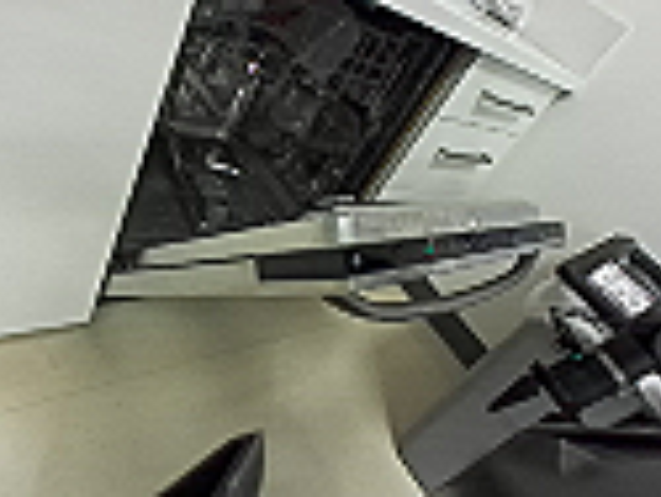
Operator: Find the distance between the lowered door @ column 420, row 240 and the camera. Answer in a sentence.
Robot: Seen from the camera, the lowered door @ column 420, row 240 lies at a depth of 21.4 inches.
Operator: Can you see whether the point at column 399, row 134 or the point at column 589, row 177 is farther from the camera? Answer in a sentence.
Robot: Of the point at column 399, row 134 and the point at column 589, row 177, the more distant from the viewpoint is the point at column 589, row 177.
Operator: What's the z-distance of the point at column 71, row 430 from the camera? Answer in a sentence.
Robot: In camera coordinates, the point at column 71, row 430 has a depth of 36.0 inches.
Operator: Is the point at column 616, row 92 nearer to the point the photo was taken from than the point at column 113, row 388?
Robot: no
Operator: Let me know the depth of the point at column 335, row 335. Answer in a sentence.
Robot: In this image, the depth of the point at column 335, row 335 is roughly 58.1 inches.
Operator: For this image, determine the depth of the point at column 536, row 161. Answer in a sentence.
Robot: The z-distance from the camera to the point at column 536, row 161 is 55.3 inches.
